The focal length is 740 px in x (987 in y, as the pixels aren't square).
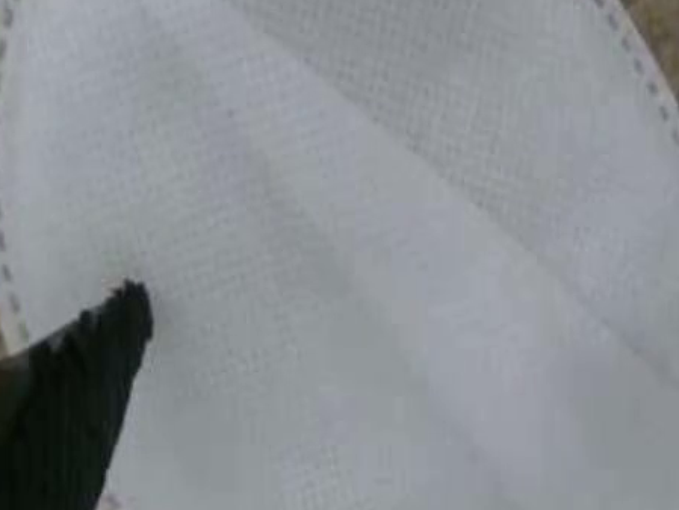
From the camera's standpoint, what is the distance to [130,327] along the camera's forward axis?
123 mm

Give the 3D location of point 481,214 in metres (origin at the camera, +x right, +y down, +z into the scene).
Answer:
(0.025, -0.005, 0.128)

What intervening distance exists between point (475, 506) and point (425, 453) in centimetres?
1.2

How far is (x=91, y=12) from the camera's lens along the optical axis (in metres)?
0.126

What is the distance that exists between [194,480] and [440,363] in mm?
48

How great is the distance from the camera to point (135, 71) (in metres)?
0.127

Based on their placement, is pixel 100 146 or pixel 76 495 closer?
pixel 76 495

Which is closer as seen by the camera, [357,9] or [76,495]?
[76,495]

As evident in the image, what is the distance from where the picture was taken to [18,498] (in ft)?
0.284

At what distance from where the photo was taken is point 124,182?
0.426 feet

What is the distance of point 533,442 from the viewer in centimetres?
13.2

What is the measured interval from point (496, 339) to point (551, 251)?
0.015 m

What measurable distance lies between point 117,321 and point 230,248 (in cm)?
2.2

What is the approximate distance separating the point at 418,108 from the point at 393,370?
34mm

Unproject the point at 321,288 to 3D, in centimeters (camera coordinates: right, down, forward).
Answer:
(-0.3, 0.4, 13.0)

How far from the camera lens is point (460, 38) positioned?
0.126 m

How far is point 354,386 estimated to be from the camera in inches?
5.17

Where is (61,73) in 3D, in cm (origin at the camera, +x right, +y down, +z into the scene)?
(-4.6, -2.2, 12.8)

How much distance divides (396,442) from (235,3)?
2.48 inches

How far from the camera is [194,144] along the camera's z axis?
0.421ft
